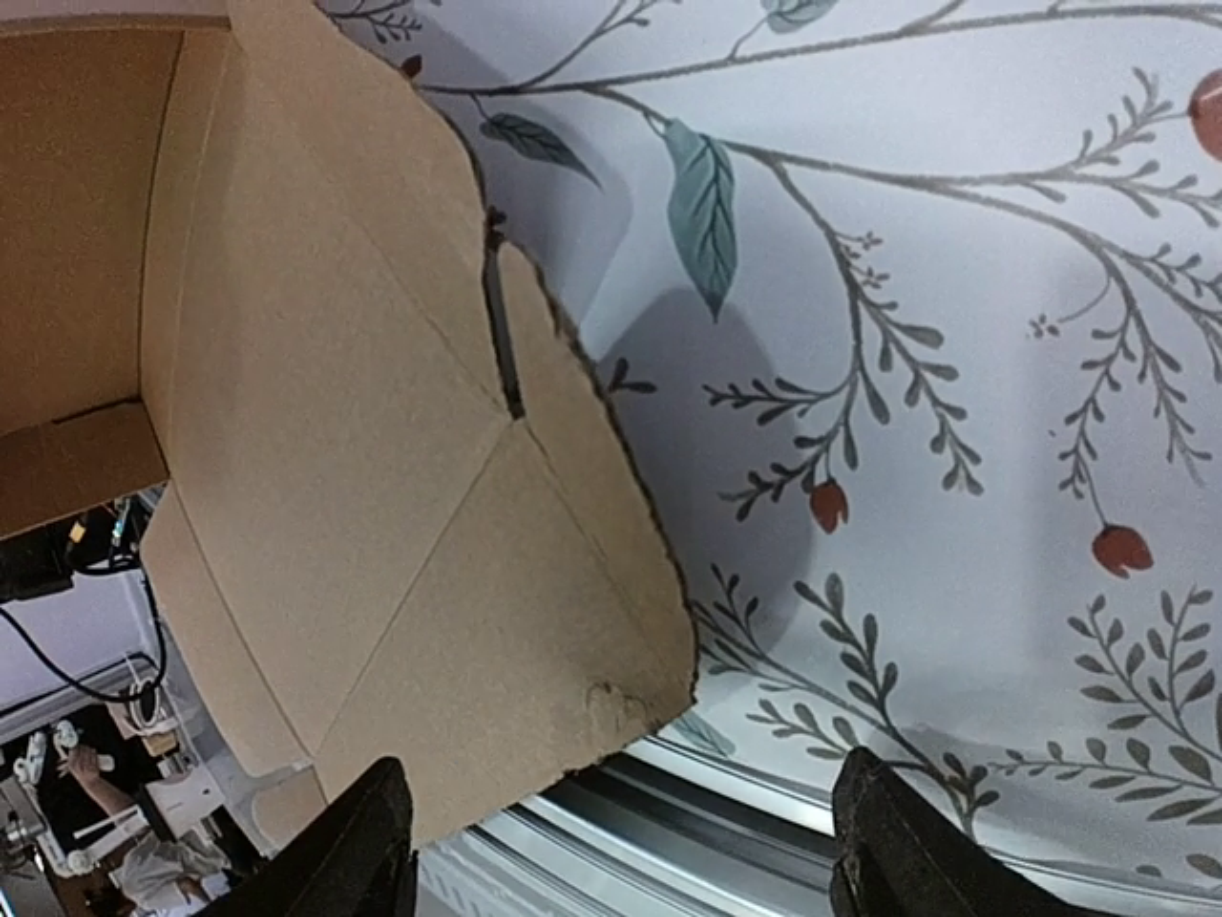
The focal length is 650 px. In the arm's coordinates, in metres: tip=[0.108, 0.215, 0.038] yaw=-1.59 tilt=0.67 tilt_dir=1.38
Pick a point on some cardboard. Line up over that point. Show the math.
Cardboard: pixel (409, 572)
Where the gripper would land: (718, 694)
Error right in the picture ≈ -0.088 m
Error up in the picture ≈ -0.001 m
Picture right, in the arm's axes = (cos(yaw), sin(yaw)) = (cos(-1.59), sin(-1.59)) = (-0.019, -1.000)
Picture up, in the arm's axes = (-sin(yaw), cos(yaw)) = (1.000, -0.019)
Move = error right * picture right + error up * picture up = -0.088 * (-0.019, -1.000) + (-0.001) * (1.000, -0.019) = (0.001, 0.088) m
New position = tip + move = (0.108, 0.215) + (0.001, 0.088) = (0.109, 0.303) m
Length of the move = sqrt(0.001^2 + 0.088^2) = 0.088 m
Lined up to begin with (within 0.02 m)? 0.088 >= 0.02, so no
